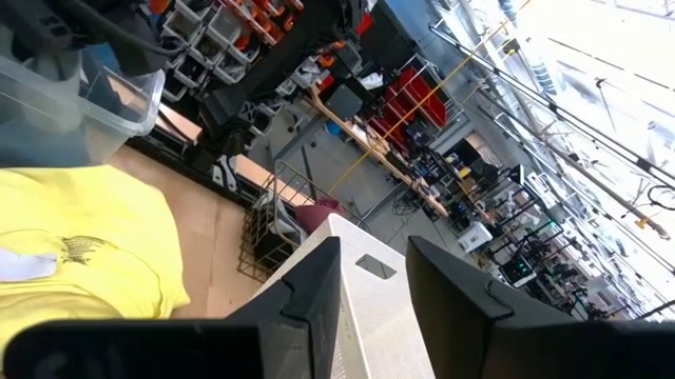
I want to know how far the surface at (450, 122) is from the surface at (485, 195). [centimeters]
125.0 cm
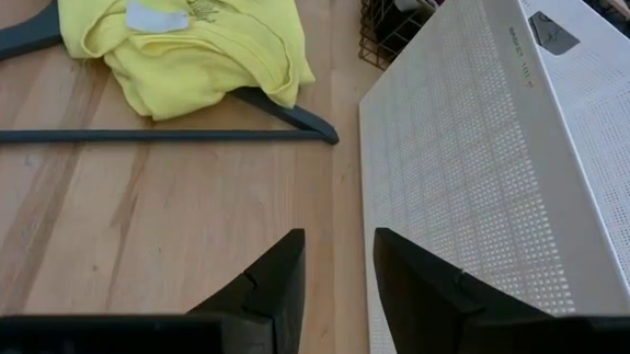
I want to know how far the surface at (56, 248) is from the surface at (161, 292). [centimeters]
7.7 cm
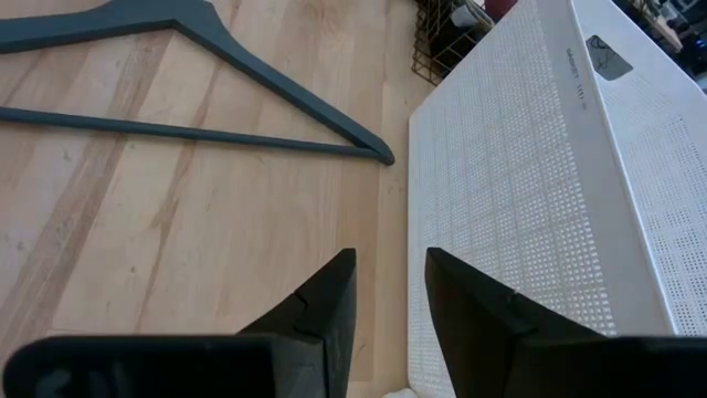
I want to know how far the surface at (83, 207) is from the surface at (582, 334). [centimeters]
28.9 cm
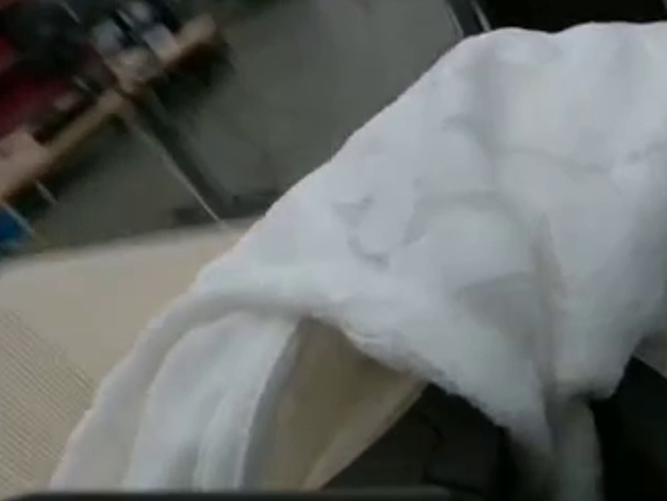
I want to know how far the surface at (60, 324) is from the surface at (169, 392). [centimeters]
48.7 cm
